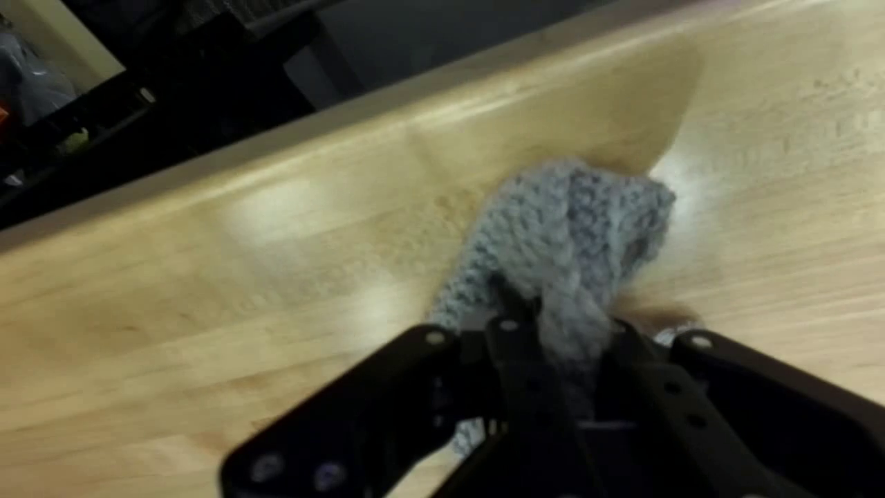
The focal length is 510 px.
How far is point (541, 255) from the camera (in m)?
0.134
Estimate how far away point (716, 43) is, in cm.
12.4
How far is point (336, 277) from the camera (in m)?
0.176
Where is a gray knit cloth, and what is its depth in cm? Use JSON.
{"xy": [570, 229], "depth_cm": 13.2}
